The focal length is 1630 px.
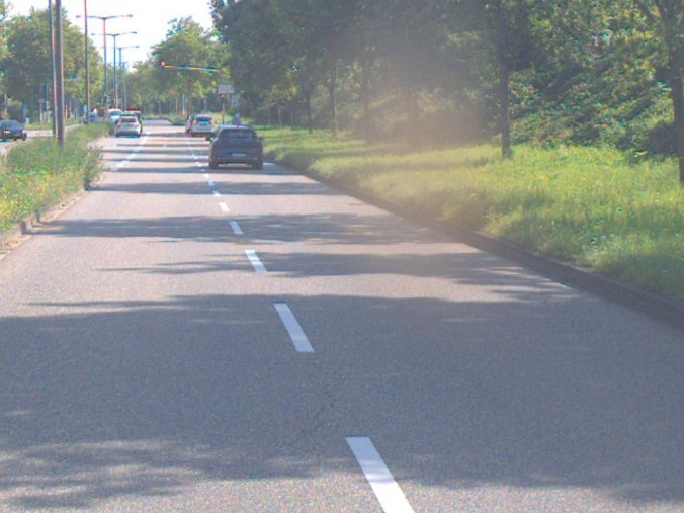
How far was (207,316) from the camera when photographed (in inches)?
515

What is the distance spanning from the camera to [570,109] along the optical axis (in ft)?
166

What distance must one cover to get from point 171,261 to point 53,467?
10.7 meters

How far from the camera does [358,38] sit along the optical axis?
53411 mm

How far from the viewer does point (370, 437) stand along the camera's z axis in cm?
817

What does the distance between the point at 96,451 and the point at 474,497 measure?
1885 millimetres

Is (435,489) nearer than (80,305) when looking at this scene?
Yes

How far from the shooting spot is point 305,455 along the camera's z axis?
25.2ft

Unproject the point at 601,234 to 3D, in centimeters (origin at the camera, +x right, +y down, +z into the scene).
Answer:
(273, -24, 1750)

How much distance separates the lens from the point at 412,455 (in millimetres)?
7797

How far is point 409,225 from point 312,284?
9813mm

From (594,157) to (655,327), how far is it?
934 inches

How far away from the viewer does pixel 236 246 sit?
20373mm

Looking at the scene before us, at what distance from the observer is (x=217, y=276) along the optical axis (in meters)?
16.3

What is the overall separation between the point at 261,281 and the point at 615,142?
81.4 ft

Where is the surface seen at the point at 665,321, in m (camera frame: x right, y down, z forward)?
(2.55, 0.48, 13.26)

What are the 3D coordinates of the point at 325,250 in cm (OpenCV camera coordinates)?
(-20, -7, 2001)

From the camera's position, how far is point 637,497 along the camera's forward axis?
23.4 feet

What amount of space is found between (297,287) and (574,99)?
3691cm
